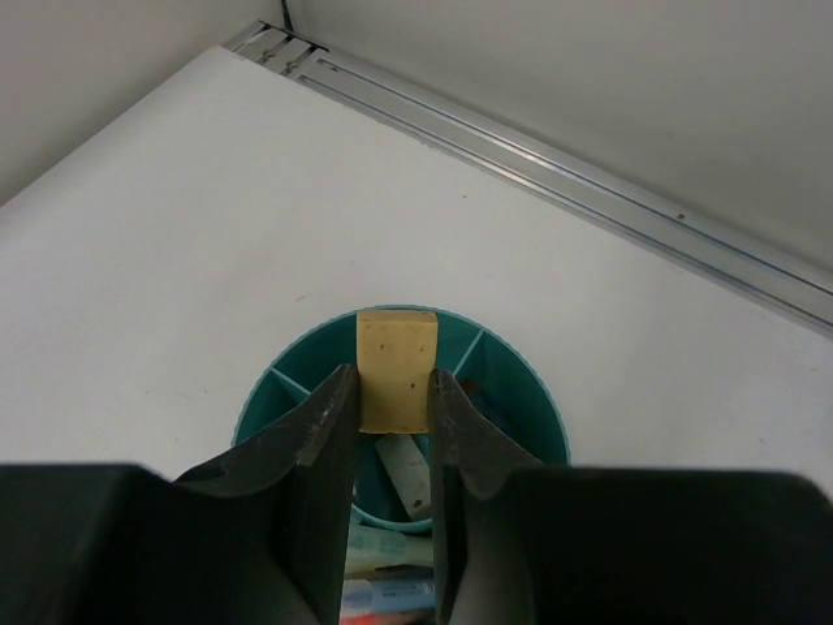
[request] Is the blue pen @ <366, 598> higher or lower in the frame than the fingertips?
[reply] Lower
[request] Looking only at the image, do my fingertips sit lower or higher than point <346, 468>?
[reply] Higher
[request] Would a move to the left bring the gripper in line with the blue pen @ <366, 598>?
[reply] Yes
